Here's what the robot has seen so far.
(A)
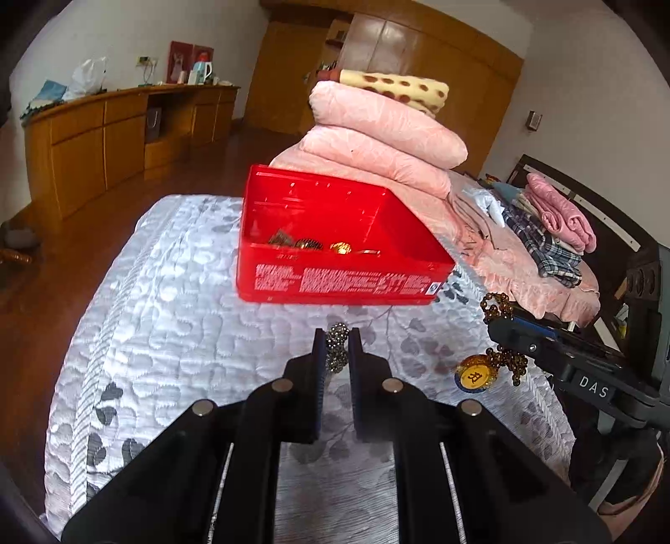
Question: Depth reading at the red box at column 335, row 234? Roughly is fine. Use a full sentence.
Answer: Measured from the camera, the red box at column 335, row 234 is 0.40 m away.

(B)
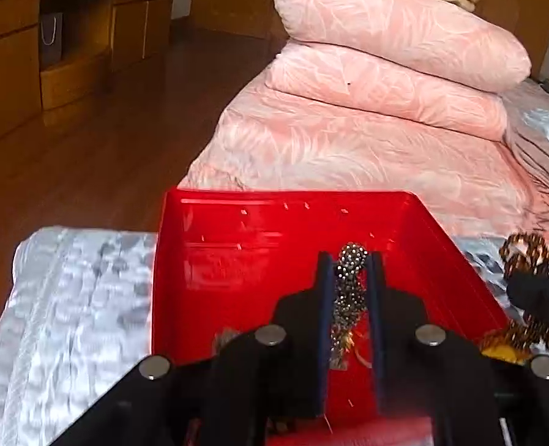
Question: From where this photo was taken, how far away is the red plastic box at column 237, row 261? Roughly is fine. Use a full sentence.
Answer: The estimated depth of the red plastic box at column 237, row 261 from the camera is 0.36 m.

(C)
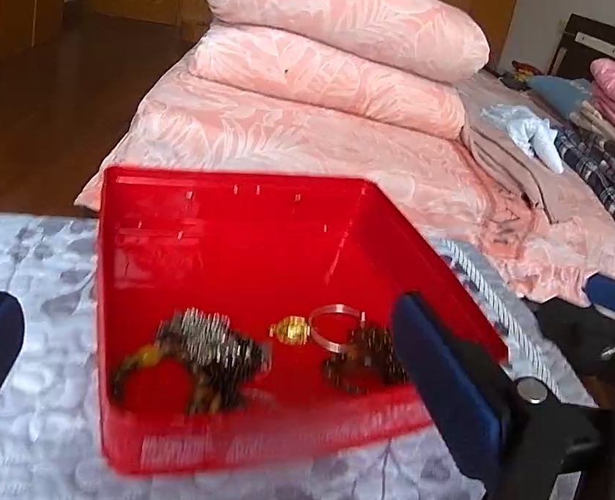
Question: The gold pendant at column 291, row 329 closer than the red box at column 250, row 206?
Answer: yes

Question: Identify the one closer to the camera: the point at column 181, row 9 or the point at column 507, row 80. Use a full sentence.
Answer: Of the point at column 181, row 9 and the point at column 507, row 80, the one in front from the camera's view is the point at column 507, row 80.

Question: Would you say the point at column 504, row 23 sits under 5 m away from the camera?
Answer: yes

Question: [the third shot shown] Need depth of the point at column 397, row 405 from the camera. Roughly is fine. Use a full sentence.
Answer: The point at column 397, row 405 appears at a camera distance of 0.24 m.

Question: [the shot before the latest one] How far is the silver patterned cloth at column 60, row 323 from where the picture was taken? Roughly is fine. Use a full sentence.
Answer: The distance between the lens and the silver patterned cloth at column 60, row 323 is 0.27 m.

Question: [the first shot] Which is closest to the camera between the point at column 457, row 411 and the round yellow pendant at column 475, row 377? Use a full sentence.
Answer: Between the point at column 457, row 411 and the round yellow pendant at column 475, row 377, the one that comes first in depth is the point at column 457, row 411.

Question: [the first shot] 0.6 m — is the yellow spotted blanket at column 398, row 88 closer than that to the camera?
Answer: no

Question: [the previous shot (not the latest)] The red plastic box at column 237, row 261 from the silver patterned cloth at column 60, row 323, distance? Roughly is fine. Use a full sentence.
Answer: The actual distance between the red plastic box at column 237, row 261 and the silver patterned cloth at column 60, row 323 is close to 0.18 m.

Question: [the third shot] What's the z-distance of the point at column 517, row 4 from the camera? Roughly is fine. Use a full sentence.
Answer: The point at column 517, row 4 lies at roughly 2.93 m from the camera.

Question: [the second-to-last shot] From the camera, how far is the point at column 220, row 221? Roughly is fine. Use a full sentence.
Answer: Along the camera's viewing axis, the point at column 220, row 221 is 0.36 m out.

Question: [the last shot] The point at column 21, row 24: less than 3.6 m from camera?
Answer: yes

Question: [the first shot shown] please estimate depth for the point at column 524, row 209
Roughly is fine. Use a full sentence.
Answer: The camera depth at the point at column 524, row 209 is 1.04 m.

